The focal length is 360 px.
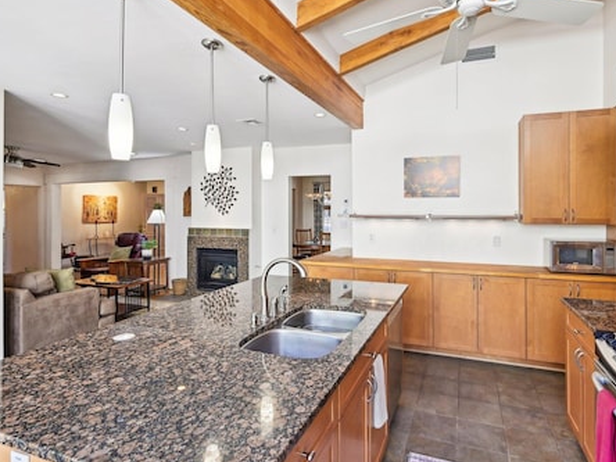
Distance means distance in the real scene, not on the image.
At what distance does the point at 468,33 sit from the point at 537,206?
6.65ft

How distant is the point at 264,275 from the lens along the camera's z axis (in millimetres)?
2246

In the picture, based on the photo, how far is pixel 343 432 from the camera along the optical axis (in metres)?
1.44

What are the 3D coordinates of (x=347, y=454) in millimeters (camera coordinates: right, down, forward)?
(167, 894, 1486)

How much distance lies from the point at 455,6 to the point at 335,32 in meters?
1.47

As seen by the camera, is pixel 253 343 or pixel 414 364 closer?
pixel 253 343

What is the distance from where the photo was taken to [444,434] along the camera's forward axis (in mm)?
2471

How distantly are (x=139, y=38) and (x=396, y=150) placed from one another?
9.80 ft

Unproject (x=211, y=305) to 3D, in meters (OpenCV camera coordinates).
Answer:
(-0.58, 0.45, 2.30)

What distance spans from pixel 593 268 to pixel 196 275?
5931 mm

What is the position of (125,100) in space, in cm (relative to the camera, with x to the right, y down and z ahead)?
(-79, -58, 162)

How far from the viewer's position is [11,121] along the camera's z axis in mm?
4405

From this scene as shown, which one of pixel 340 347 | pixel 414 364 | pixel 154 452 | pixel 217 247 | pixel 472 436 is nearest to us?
pixel 154 452

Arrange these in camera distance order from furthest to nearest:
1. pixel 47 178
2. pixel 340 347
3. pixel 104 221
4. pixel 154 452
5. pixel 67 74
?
pixel 104 221 > pixel 47 178 > pixel 67 74 > pixel 340 347 > pixel 154 452

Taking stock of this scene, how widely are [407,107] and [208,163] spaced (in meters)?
2.95

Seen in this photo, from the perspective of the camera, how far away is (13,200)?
8608 millimetres

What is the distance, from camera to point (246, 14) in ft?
6.67

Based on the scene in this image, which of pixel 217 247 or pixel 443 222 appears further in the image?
pixel 217 247

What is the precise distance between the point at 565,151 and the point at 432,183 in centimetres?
138

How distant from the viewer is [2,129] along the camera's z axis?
3250 millimetres

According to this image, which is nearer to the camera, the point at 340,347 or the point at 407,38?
the point at 340,347

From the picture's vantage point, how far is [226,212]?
6486 millimetres

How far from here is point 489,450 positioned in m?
2.30
